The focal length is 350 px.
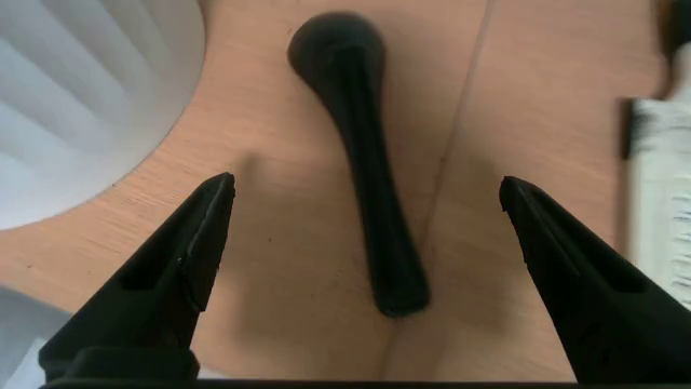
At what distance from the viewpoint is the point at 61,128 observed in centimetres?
12.9

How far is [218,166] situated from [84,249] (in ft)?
0.250

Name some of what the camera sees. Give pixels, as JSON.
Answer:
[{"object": "black utensil", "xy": [367, 161]}]

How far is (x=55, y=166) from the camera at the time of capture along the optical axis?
0.462ft

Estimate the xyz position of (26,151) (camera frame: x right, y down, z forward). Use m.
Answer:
(-0.115, -0.015, 0.127)

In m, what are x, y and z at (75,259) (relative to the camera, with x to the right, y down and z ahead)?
(-0.129, 0.033, 0.170)

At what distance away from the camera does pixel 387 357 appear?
0.491 feet

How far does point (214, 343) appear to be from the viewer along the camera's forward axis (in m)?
0.155

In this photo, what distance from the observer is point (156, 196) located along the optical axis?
178 millimetres

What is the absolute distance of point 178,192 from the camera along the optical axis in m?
0.177

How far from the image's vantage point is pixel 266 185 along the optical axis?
17.1cm

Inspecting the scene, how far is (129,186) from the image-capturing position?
179 millimetres
